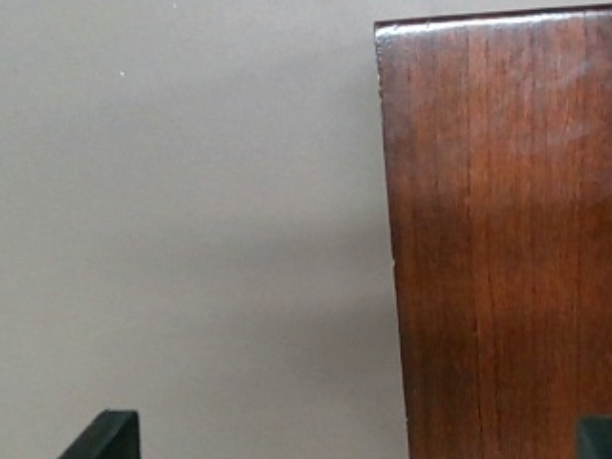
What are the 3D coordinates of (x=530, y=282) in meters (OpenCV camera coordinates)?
(0.108, 0.026, 0.347)

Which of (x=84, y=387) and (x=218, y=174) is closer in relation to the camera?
(x=218, y=174)

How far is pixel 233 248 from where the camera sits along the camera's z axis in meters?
0.582

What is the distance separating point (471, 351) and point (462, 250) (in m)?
0.051

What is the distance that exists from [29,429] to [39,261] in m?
0.138

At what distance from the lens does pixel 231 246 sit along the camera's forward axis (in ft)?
1.909

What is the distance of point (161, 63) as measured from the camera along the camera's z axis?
0.559m

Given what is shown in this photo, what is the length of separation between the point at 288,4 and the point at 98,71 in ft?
0.498

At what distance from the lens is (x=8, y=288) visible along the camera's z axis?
0.615 m

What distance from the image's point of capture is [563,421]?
361mm

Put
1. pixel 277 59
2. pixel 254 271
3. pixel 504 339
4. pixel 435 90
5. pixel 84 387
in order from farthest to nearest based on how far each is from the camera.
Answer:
pixel 84 387
pixel 254 271
pixel 277 59
pixel 504 339
pixel 435 90

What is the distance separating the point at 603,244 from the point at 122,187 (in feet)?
1.225

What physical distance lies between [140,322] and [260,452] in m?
0.140

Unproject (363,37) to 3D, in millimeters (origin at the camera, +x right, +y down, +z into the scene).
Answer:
(42, -142, 534)

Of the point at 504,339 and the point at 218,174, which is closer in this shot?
the point at 504,339

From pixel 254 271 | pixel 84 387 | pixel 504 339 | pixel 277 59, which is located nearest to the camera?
pixel 504 339

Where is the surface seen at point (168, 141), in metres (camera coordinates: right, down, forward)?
(-0.102, -0.067, 0.571)

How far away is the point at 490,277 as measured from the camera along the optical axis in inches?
13.73

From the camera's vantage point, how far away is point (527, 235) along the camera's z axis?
0.342m

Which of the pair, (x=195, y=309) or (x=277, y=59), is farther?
(x=195, y=309)

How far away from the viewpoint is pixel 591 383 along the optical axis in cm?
35.4

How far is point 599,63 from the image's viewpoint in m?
0.319

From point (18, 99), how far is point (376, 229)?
287mm
